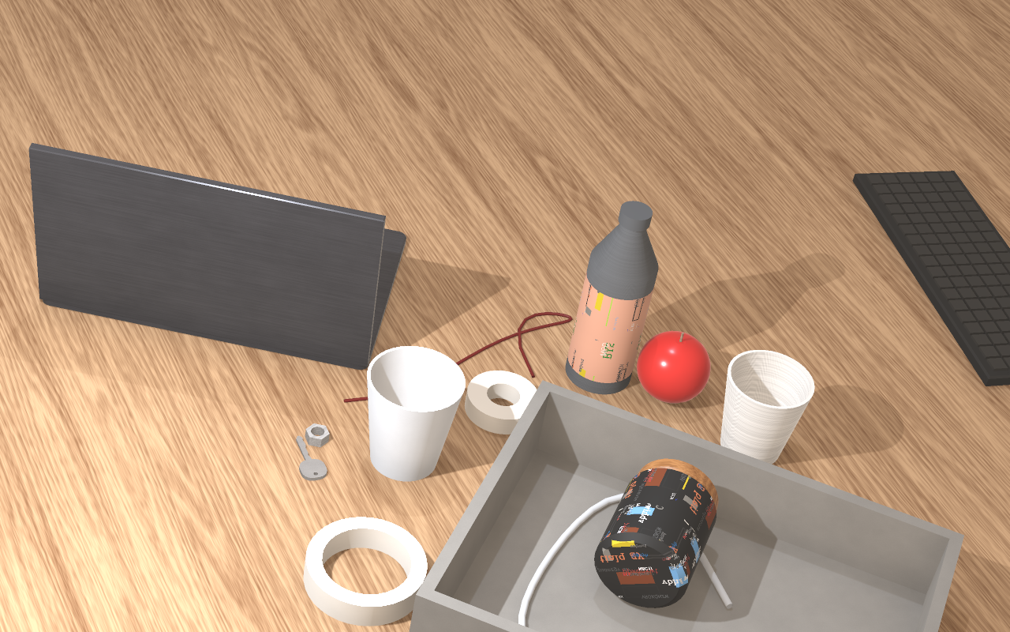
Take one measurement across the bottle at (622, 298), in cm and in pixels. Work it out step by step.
Physical size ~ 6.5 cm
Edge pixels: (582, 289), (649, 305)
Size in the image = sqrt((649 - 582)**2 + (305 - 289)**2) = 69 px
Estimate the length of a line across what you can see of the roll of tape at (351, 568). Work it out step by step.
Physical size ~ 10.0 cm
Edge pixels: (305, 560), (422, 582)
Size in the image = sqrt((422 - 305)**2 + (582 - 560)**2) = 119 px
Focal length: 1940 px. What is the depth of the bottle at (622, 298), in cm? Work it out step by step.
Distance from the camera = focal length * physical size / size in the image = 1940 * 6.5 / 69 = 182.8 cm
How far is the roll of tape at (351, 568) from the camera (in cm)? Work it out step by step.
Distance from the camera = focal length * physical size / size in the image = 1940 * 10.0 / 119 = 163.0 cm
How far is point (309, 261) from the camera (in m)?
1.765
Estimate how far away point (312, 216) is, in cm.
172.3
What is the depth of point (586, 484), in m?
1.787
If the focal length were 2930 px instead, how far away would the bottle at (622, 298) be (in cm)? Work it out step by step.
Distance from the camera = focal length * physical size / size in the image = 2930 * 6.5 / 69 = 276.0 cm
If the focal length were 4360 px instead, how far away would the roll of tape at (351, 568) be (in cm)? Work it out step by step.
Distance from the camera = focal length * physical size / size in the image = 4360 * 10.0 / 119 = 366.4 cm
